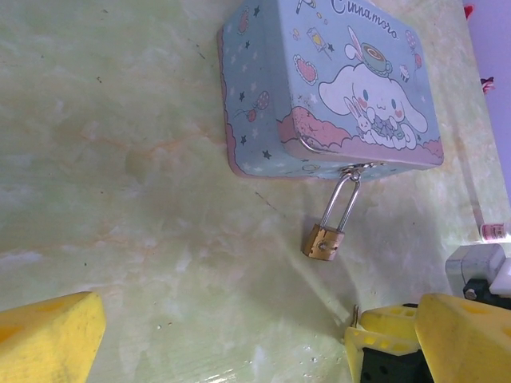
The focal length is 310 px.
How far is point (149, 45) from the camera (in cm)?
21.0
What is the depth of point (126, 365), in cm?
16.5
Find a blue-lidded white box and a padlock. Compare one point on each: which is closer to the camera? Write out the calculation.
Blue-lidded white box: pixel (325, 84), depth ≈ 19.1 cm
Padlock: pixel (323, 241), depth ≈ 24.4 cm
Comparison: 19.1 < 24.4
Closer to the camera: blue-lidded white box
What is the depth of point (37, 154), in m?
0.161
